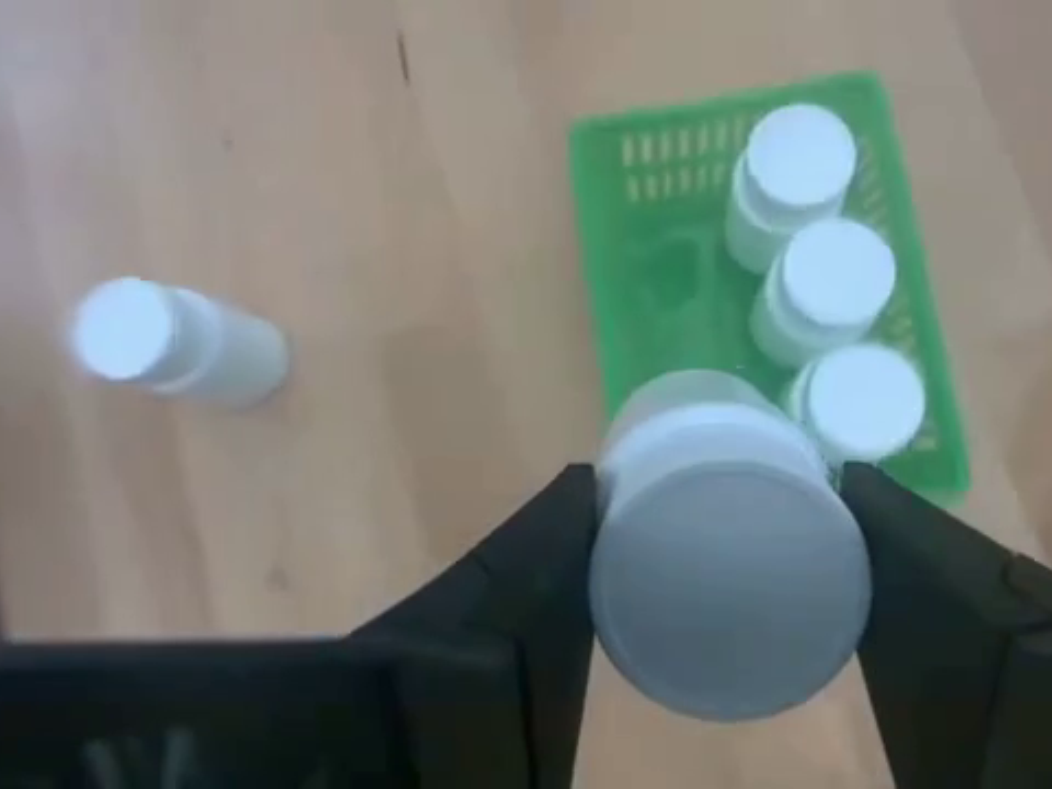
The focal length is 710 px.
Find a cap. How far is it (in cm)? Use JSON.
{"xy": [862, 404], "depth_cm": 22.0}
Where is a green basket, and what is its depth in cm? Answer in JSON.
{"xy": [671, 292], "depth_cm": 30.1}
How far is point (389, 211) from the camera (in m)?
0.314
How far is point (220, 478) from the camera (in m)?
0.303
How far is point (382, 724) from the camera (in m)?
0.037
